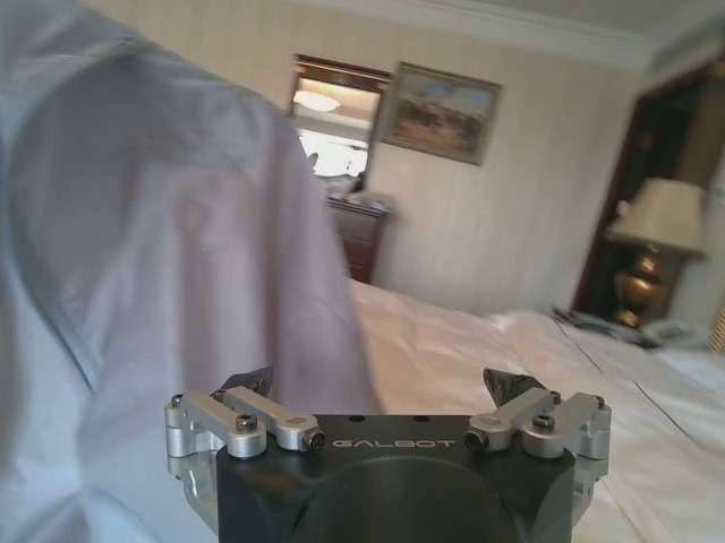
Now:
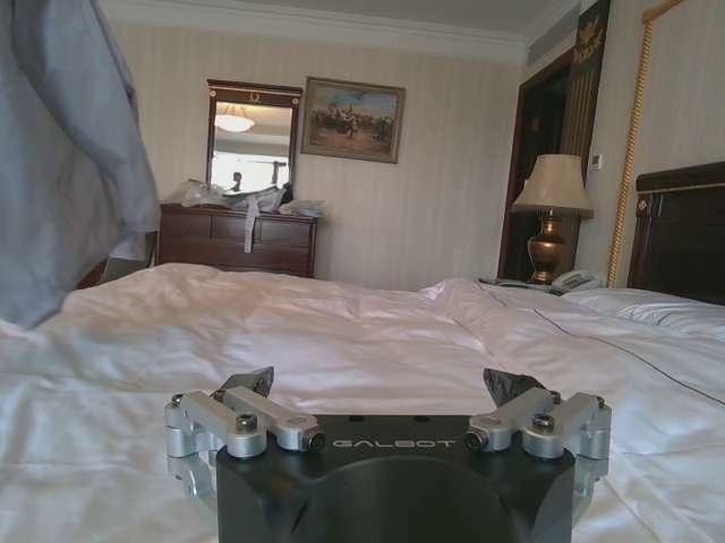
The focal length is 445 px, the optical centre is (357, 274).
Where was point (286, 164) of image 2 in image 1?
[364, 150]
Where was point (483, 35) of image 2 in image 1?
[601, 34]
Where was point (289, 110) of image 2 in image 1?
[375, 95]
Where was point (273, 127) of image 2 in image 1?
[356, 110]
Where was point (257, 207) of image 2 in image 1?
[326, 193]
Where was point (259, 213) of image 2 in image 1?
[327, 199]
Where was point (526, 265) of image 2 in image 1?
[610, 300]
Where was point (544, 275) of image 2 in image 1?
[632, 318]
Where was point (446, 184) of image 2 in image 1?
[531, 195]
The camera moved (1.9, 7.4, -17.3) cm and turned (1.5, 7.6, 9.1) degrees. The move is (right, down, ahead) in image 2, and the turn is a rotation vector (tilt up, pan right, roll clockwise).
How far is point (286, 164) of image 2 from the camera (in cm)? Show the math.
Match in image 1: (364, 150)
Lens distortion: small
Without the rotation = (364, 150) rotated by (-1.5, -7.6, -9.1) degrees = (286, 166)
Parallax in y = 166 − 164 = 2 px, too small to triangulate
Estimated depth ≈ 365.6 cm
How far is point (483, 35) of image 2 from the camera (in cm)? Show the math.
Match in image 1: (601, 34)
Lens distortion: small
Without the rotation = (601, 34) rotated by (-1.5, -7.6, -9.1) degrees = (490, 33)
Parallax in x = 490 − 483 = 7 px, too small to triangulate
Estimated depth ≈ 365.9 cm
